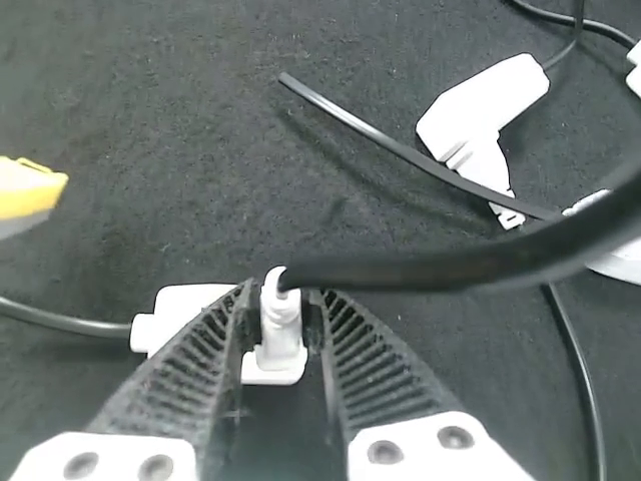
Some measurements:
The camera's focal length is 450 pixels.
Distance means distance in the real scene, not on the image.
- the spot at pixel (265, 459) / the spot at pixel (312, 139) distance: 125 mm
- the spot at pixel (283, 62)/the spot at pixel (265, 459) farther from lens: the spot at pixel (283, 62)
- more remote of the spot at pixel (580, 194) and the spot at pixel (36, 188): the spot at pixel (580, 194)
